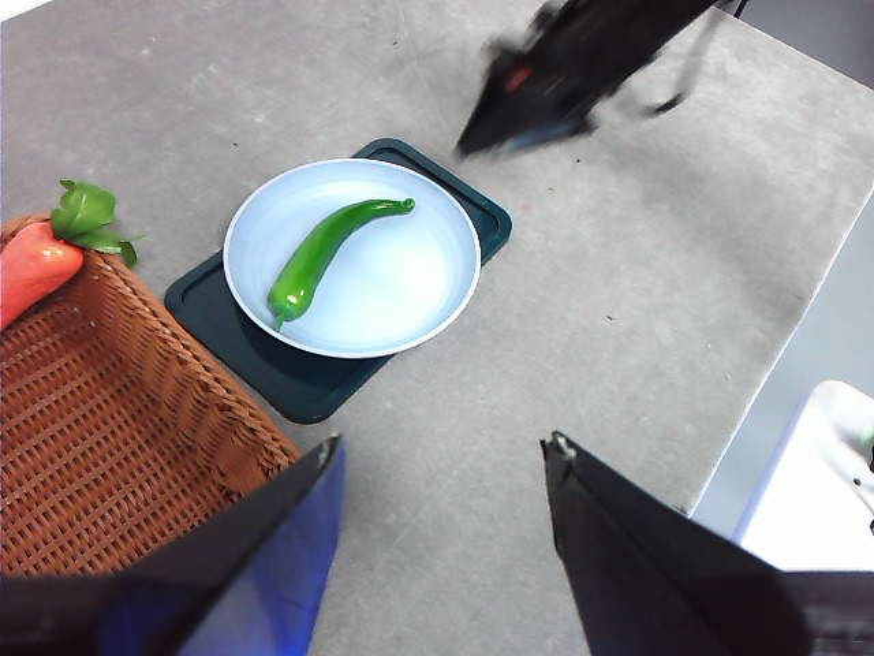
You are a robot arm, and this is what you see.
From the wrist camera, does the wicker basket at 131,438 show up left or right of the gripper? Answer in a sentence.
The side of the gripper that the wicker basket at 131,438 is on is the left.
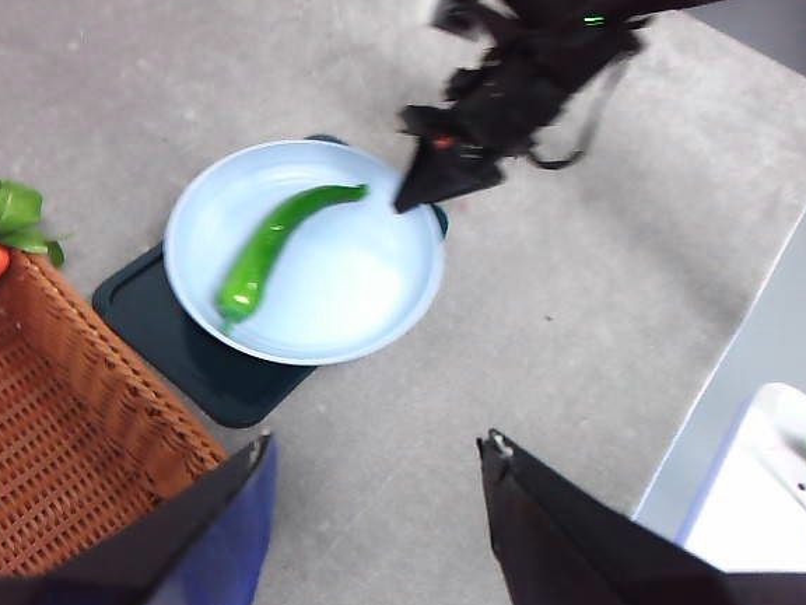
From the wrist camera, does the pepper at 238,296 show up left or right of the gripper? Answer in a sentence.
The side of the gripper that the pepper at 238,296 is on is the left.
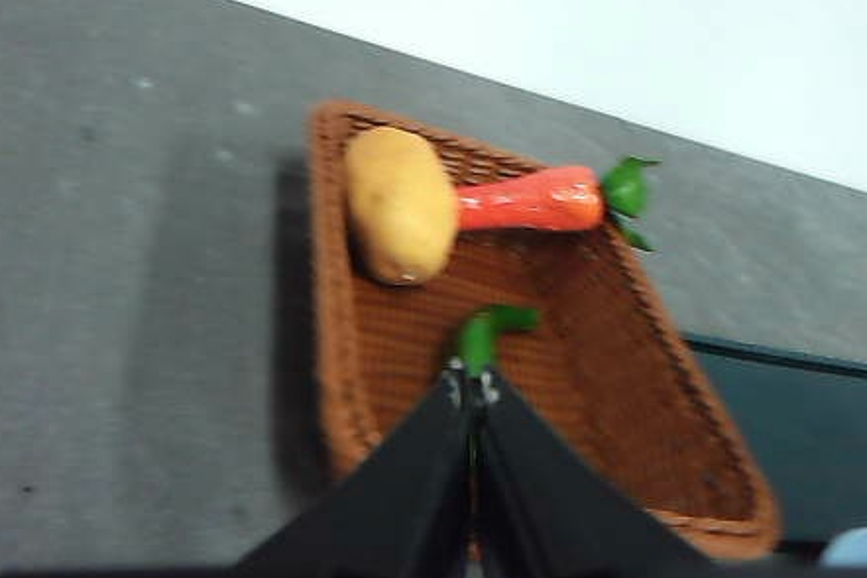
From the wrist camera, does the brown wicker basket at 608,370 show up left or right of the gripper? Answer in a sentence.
The side of the gripper that the brown wicker basket at 608,370 is on is the right.
